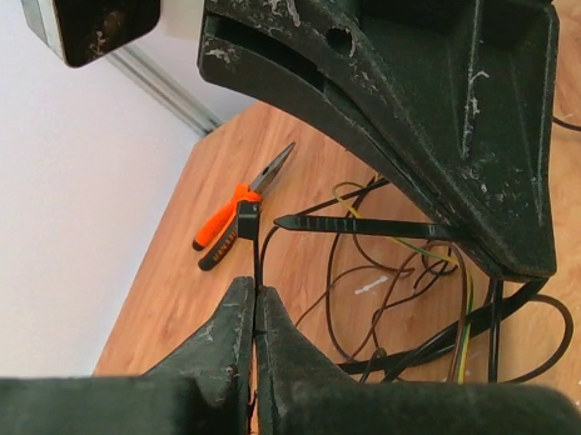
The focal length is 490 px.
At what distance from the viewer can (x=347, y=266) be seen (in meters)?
0.360

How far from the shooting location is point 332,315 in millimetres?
340

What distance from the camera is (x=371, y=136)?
0.476 feet

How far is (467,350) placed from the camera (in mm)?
255

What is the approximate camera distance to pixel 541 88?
144 mm

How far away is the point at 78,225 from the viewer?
2.096 ft

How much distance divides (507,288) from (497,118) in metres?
0.142

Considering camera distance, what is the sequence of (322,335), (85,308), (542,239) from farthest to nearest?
(85,308), (322,335), (542,239)

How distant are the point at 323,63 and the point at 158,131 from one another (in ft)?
2.293

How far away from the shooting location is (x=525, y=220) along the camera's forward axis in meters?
0.130

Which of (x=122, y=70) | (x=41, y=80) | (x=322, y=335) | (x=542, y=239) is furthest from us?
(x=122, y=70)

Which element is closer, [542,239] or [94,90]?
[542,239]

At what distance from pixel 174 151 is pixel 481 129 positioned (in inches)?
28.05

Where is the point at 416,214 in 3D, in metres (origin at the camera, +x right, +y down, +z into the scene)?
(0.086, -0.002, 0.342)

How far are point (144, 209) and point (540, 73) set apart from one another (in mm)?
647

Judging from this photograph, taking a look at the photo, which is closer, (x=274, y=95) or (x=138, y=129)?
(x=274, y=95)

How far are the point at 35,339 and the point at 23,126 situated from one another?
0.282 metres

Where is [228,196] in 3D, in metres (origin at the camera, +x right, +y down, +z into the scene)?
(-0.075, -0.025, 0.589)

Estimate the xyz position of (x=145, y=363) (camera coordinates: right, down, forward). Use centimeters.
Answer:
(-15.0, 15.1, 49.3)

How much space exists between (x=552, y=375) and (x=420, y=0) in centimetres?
17.1

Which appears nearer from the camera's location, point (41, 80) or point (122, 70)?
point (41, 80)

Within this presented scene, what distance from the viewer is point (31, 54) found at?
674mm

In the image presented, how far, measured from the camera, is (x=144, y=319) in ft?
1.830
